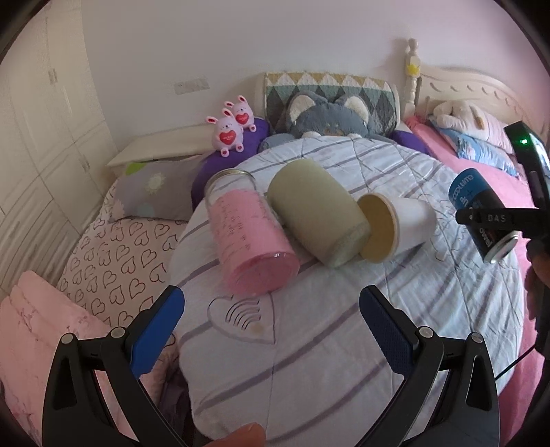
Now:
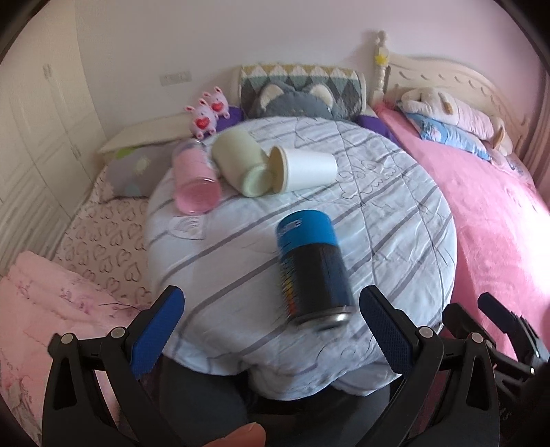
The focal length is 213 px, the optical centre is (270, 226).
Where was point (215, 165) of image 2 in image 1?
[276, 214]
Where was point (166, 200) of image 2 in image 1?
[202, 265]
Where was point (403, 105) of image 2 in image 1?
[436, 119]
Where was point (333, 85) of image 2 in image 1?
[366, 97]
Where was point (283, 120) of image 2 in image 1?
[336, 140]
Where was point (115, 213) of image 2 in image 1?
[127, 235]
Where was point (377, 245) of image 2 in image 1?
[475, 323]
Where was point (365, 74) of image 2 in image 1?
[397, 85]
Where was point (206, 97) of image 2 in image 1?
[229, 107]
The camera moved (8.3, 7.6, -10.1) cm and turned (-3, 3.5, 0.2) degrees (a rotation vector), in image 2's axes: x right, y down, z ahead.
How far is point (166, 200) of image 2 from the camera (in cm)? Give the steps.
Match in image 1: (202, 265)
Lens distortion: too large to triangulate
Depth by eye: about 32.5 cm
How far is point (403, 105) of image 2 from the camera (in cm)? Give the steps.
Match in image 1: (436, 119)
Lens distortion: too large to triangulate
Depth by eye: about 89.7 cm
